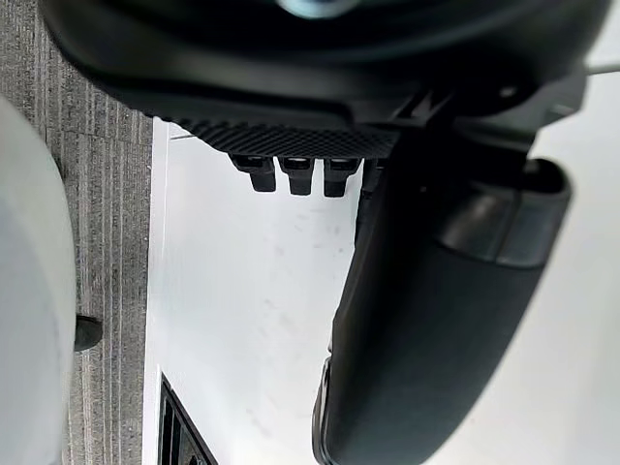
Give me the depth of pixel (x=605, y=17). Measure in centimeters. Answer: 8.8 centimeters
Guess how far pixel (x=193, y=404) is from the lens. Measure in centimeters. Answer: 43.6 centimeters
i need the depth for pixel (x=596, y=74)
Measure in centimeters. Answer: 10.3 centimeters
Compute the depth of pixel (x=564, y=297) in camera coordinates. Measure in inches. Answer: 4.4 inches
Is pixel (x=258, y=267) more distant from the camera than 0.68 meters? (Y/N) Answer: N
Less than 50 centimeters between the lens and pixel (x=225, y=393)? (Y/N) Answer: Y
